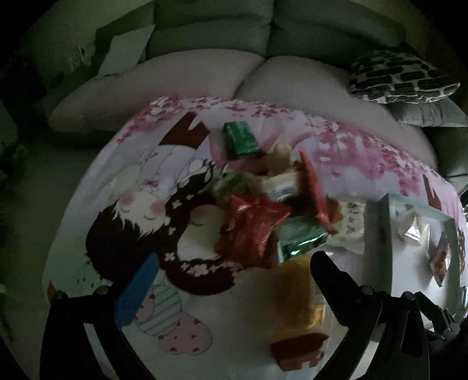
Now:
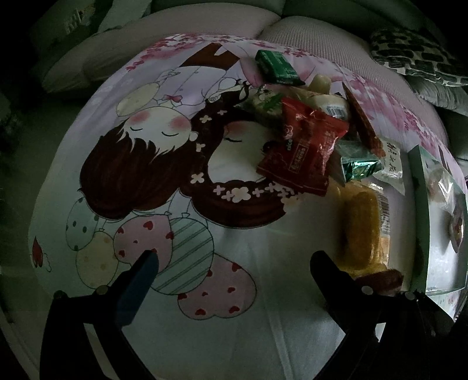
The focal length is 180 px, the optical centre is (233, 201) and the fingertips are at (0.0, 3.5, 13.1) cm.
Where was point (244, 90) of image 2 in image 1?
[209, 171]
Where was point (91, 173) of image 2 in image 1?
[94, 243]
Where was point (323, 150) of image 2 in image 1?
[259, 239]
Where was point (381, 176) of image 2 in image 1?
[335, 241]
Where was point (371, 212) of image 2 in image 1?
[305, 287]
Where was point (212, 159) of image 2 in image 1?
[180, 241]
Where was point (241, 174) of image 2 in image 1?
[202, 253]
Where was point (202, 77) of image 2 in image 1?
[175, 159]
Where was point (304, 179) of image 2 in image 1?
[248, 259]
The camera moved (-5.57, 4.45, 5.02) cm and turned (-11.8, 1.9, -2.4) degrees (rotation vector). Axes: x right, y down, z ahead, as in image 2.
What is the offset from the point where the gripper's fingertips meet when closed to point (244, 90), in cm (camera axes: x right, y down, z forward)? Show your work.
Match in image 1: (209, 171)
Lens distortion: too large to triangulate
Estimated depth ≈ 20.2 cm
Right of the camera ≈ 1.5 cm
Down from the camera ≈ -14.4 cm
From the fingertips = (right, down, depth) - fingertips = (1.5, -14.4, 20.2) - (0.0, 3.5, 13.1) = (1.5, -17.9, 7.1) cm
Would closing now pinch that exact spot? no
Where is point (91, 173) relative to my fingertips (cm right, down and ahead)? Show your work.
Match in image 1: (94, 243)
Lens distortion: too large to triangulate
Estimated depth ≈ 16.1 cm
Right of the camera ≈ -16.7 cm
Down from the camera ≈ -3.3 cm
From the fingertips = (right, down, depth) - fingertips = (-16.7, -3.3, 16.1) - (0.0, 3.5, 13.1) = (-16.7, -6.8, 3.0) cm
Would closing now pinch that exact spot? no
